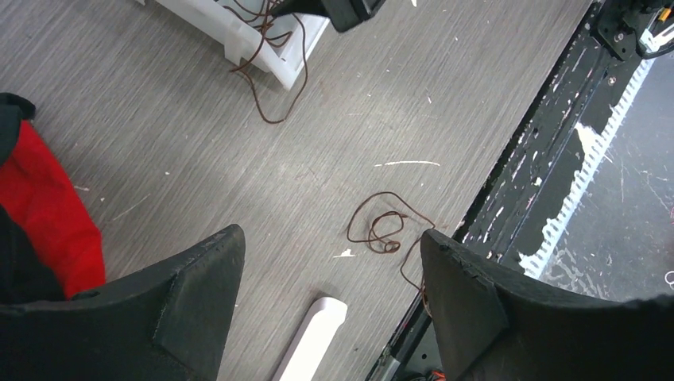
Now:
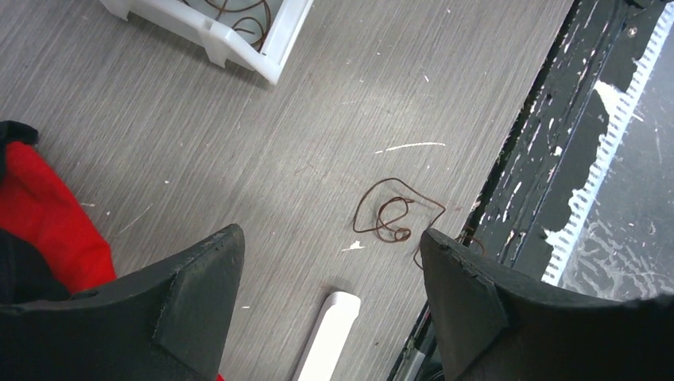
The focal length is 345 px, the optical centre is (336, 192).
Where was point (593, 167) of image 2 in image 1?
[566, 200]
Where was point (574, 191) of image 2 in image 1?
[548, 220]
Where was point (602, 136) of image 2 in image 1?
[576, 172]
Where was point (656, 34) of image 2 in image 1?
[630, 85]
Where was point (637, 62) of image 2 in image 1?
[613, 108]
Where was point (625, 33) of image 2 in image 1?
[605, 81]
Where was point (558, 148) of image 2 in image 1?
[538, 178]
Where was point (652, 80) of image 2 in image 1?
[623, 126]
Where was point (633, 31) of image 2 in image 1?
[612, 80]
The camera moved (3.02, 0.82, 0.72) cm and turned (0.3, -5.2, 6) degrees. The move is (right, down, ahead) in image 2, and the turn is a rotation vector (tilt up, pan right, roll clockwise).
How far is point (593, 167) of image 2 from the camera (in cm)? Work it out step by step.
Same point in image 1: (566, 200)
Lens distortion: small
With the camera's turn undone = (566, 200) rotated by (-0.3, 5.2, -6) degrees = (614, 175)
Parallax in x = 614 - 593 = 21 px
Pixels from centre = 614 - 336 = 278 px
Depth = (focal length × move right - pixels from centre × move ahead) / parallax = (345 × 3.02 - 278 × 0.72) / 21 = (1041.9 - 200.16) / 21 = 841.74 / 21 = 40.1 cm
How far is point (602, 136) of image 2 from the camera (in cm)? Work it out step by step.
Same point in image 1: (576, 172)
Lens distortion: small
With the camera's turn undone = (576, 172) rotated by (-0.3, 5.2, -6) degrees = (622, 144)
Parallax in x = 622 - 602 = 20 px
Pixels from centre = 622 - 336 = 286 px
Depth = (focal length × move right - pixels from centre × move ahead) / parallax = (345 × 3.02 - 286 × 0.72) / 20 = (1041.9 - 205.92) / 20 = 835.98 / 20 = 41.8 cm
